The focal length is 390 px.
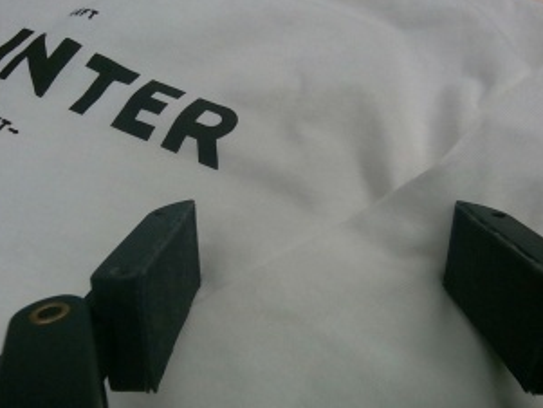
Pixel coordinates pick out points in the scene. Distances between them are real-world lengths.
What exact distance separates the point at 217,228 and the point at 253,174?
0.061 feet

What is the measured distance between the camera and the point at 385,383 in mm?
79

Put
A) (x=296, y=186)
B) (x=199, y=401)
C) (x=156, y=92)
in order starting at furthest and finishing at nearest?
(x=156, y=92) > (x=296, y=186) > (x=199, y=401)

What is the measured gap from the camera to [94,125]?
132 mm

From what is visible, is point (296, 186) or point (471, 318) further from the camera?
point (296, 186)

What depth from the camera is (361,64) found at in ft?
0.456

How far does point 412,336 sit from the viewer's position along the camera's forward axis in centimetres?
8.4

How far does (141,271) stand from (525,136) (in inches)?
4.55

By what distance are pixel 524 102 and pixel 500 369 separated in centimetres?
9.0

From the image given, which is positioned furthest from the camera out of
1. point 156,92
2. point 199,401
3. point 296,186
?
point 156,92

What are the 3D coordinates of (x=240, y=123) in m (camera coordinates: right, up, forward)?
(-0.009, 0.024, 0.119)

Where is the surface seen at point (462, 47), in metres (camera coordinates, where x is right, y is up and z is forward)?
(0.073, 0.060, 0.146)

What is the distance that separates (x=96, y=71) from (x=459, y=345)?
0.145m

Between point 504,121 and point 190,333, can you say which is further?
point 504,121

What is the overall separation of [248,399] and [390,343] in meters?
0.032

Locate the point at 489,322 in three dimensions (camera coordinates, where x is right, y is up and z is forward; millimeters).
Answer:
(45, -24, 79)

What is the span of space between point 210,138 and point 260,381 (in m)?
0.067

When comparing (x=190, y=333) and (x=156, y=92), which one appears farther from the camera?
(x=156, y=92)

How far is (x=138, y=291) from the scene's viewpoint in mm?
65

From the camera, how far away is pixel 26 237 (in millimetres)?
95

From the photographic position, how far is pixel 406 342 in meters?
0.083

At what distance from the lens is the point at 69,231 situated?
0.316 feet

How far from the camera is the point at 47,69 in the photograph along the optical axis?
14.4 cm
